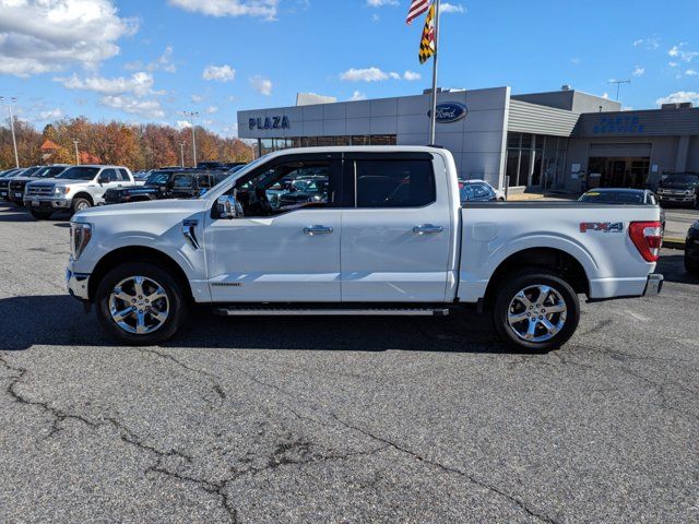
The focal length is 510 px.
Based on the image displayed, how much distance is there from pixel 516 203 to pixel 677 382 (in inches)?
87.0

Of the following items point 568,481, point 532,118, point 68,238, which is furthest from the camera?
point 532,118

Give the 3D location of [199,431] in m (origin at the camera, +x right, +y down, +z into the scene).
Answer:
(-1.01, 1.15, 3.45)

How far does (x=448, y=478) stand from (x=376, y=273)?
2255 mm

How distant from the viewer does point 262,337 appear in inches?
211

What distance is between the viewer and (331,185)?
4953 mm

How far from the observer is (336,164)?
4953 millimetres

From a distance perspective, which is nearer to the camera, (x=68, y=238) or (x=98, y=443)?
(x=98, y=443)

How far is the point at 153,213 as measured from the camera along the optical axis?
4930 mm

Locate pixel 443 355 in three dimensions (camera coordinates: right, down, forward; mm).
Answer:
(913, 903, 4934)

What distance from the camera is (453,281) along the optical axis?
193 inches

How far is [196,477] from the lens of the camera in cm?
295

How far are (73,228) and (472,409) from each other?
4122 mm

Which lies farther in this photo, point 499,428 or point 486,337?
point 486,337

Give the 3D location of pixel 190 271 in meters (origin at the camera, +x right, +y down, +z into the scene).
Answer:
(-1.53, 0.09, 4.91)

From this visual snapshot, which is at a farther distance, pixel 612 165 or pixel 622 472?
pixel 612 165

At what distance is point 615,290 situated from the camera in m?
4.97

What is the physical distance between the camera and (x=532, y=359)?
4875 millimetres

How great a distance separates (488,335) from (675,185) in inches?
1006

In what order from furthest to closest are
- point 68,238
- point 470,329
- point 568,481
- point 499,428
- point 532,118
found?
1. point 532,118
2. point 68,238
3. point 470,329
4. point 499,428
5. point 568,481

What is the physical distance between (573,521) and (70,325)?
209 inches

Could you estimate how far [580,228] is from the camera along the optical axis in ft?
15.9

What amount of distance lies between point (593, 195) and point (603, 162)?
2477 centimetres
